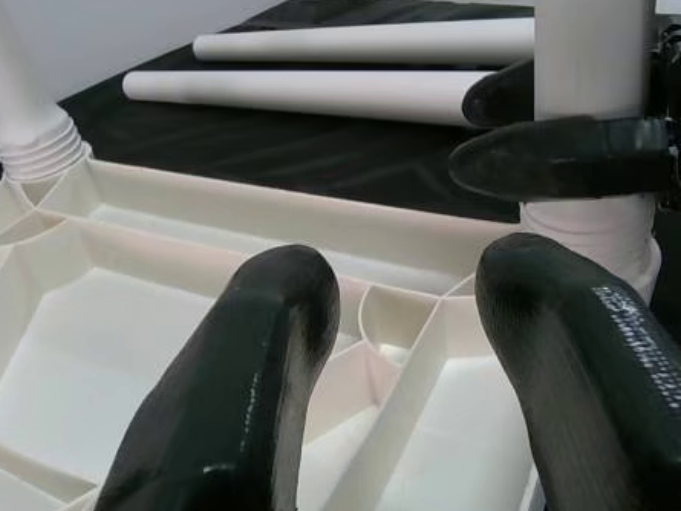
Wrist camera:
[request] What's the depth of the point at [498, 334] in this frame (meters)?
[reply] I'd say 0.093m.
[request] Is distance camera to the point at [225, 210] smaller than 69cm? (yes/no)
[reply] Yes.
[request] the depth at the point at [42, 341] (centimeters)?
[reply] Roughly 30.5cm.
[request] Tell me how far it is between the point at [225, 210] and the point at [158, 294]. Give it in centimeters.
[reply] roughly 6.1cm
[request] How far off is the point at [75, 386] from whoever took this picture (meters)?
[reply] That's 0.273m.
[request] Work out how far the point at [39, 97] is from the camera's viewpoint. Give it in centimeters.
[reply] Estimated at 35.3cm.
